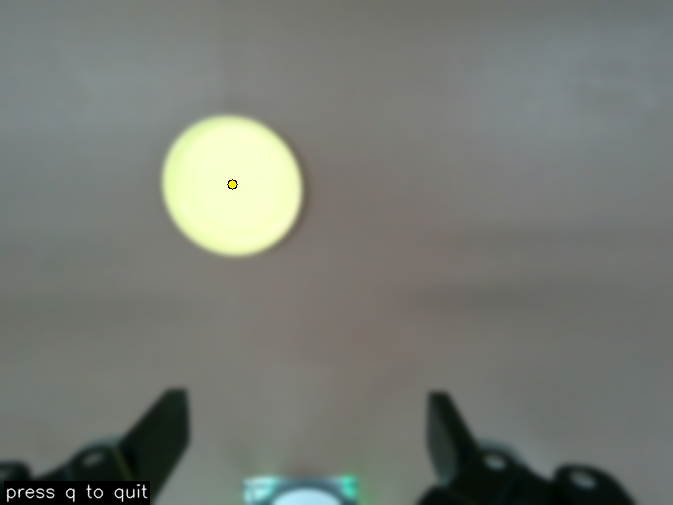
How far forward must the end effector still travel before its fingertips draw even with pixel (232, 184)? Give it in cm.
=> 41.1
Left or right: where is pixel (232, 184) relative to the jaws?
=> left
